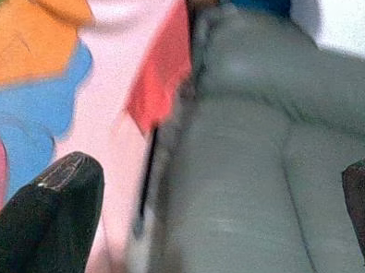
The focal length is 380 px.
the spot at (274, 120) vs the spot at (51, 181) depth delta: 0.77 m
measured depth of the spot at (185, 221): 0.59 m
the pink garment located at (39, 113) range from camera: 0.40 m
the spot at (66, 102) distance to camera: 0.42 m
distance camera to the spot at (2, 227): 0.07 m
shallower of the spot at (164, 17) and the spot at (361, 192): the spot at (361, 192)
